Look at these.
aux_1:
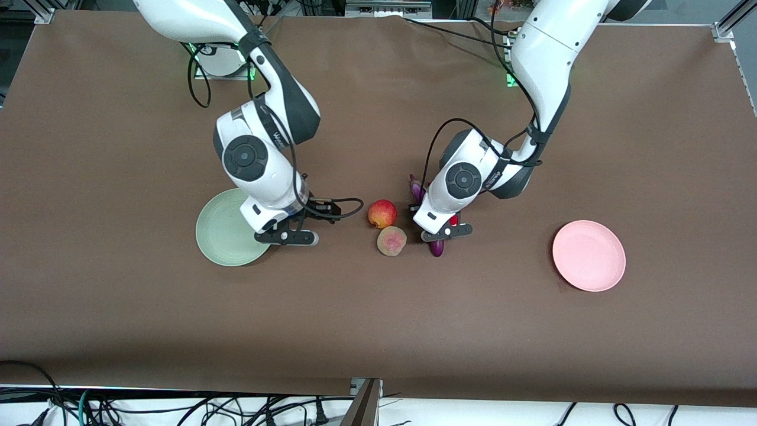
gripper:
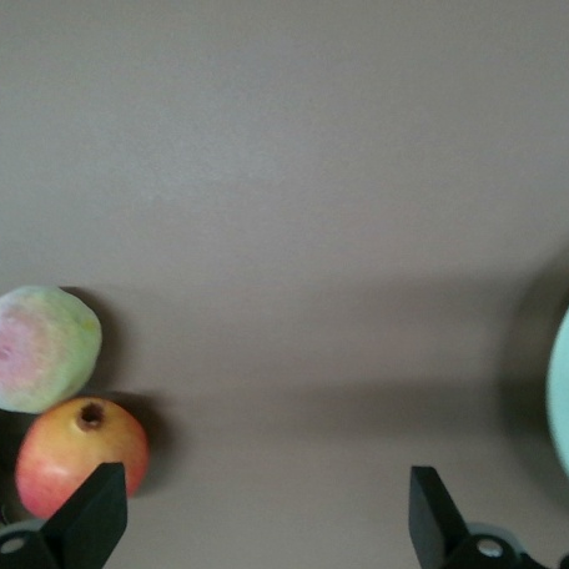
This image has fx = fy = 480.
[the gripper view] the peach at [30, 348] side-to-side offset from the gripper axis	left by 5.8 inches
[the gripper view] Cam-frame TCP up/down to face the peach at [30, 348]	up
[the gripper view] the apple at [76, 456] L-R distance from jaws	left by 4.7 inches
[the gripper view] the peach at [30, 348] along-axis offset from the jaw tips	4.7 inches
